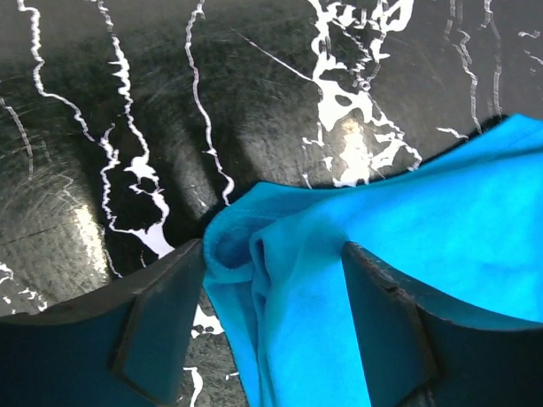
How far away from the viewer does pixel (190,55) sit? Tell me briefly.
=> Maybe 135 millimetres.
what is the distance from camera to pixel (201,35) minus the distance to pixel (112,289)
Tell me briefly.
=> 43 millimetres farther.
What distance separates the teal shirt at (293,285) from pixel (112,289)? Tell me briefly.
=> I'd say 75 millimetres.
